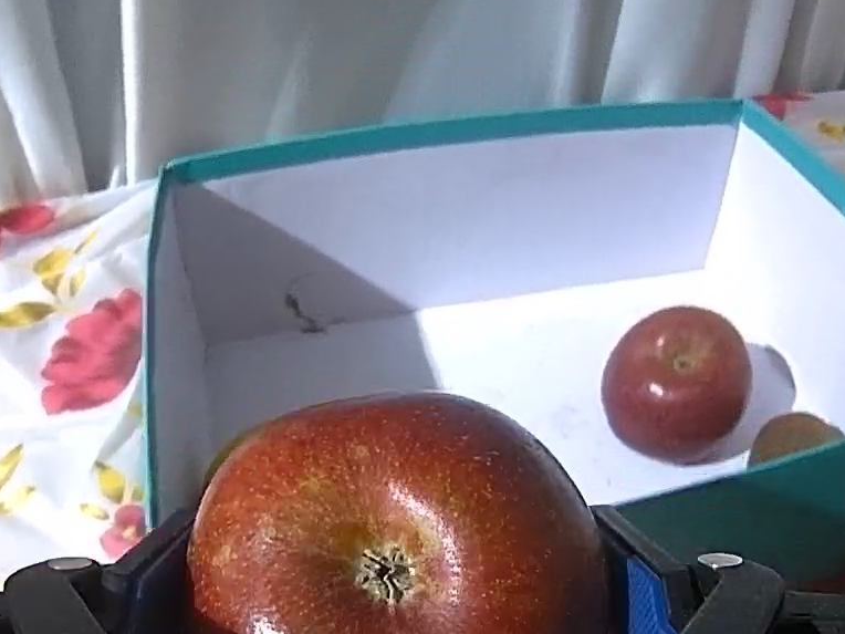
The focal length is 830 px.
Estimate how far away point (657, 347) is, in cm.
33.3
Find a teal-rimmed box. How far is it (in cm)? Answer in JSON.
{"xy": [471, 256], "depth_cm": 41.1}
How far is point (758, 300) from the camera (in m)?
0.40
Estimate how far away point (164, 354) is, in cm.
28.5
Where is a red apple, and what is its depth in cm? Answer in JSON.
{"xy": [397, 570], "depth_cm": 10.2}
